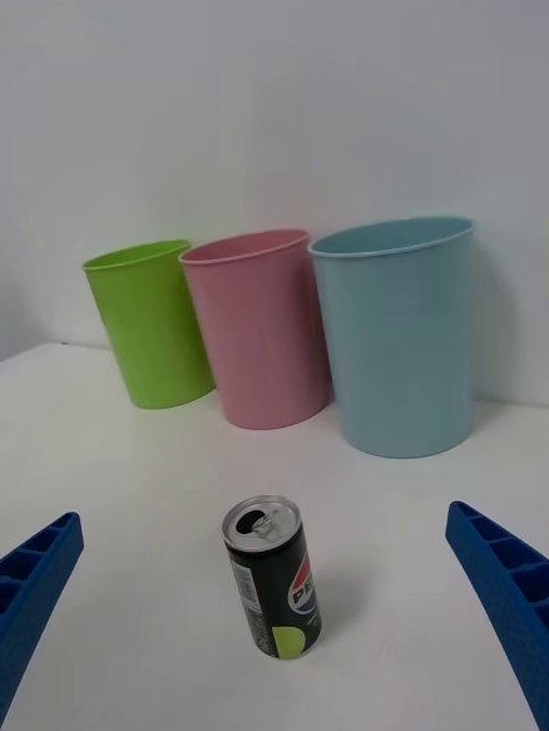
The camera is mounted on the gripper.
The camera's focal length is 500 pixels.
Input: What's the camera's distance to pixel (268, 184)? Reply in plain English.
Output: From where the picture was taken, pixel (268, 184) is about 65.5 cm away.
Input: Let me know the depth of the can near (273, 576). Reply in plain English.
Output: The can near (273, 576) sits 30.1 cm from the camera.
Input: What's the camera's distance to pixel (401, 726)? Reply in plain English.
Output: Pixel (401, 726) is at a depth of 28.0 cm.
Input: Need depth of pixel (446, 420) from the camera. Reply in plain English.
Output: The distance from the camera to pixel (446, 420) is 50.6 cm.
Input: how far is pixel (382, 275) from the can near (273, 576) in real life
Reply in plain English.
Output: As the crow flies, the can near (273, 576) to pixel (382, 275) is 27.0 cm.
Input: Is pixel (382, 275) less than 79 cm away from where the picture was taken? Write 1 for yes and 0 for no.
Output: 1
